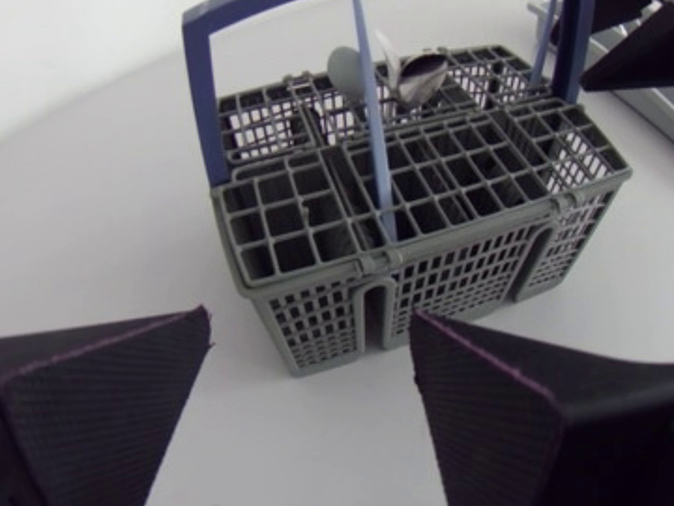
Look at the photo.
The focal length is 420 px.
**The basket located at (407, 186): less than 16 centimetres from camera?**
no

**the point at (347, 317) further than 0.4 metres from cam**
no

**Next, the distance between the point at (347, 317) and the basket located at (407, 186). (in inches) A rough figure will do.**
about 3 inches

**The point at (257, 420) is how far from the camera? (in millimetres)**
about 253 millimetres

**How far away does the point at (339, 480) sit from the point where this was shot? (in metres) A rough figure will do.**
about 0.23 metres

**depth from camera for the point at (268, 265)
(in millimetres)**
about 180 millimetres

